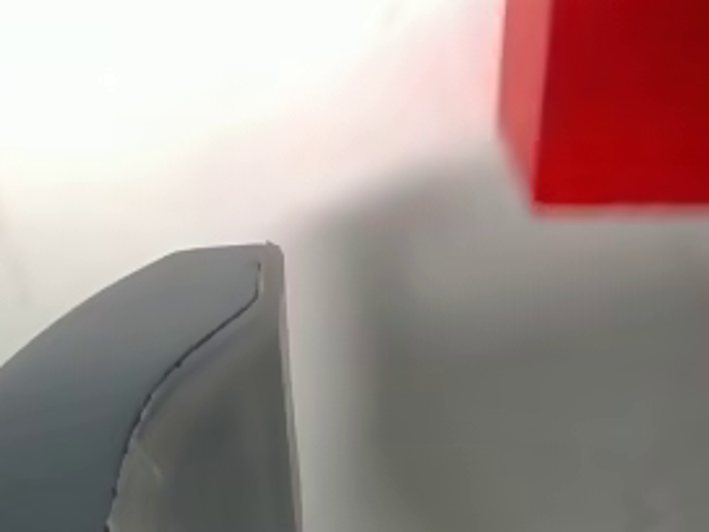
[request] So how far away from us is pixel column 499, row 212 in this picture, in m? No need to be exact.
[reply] Approximately 0.19 m.
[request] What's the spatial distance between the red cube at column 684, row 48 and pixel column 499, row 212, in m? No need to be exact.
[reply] My estimate is 0.06 m.
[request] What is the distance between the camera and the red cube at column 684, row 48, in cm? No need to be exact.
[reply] Around 14 cm.
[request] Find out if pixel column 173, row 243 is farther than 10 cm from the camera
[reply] Yes.
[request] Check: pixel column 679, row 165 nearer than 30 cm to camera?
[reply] Yes.
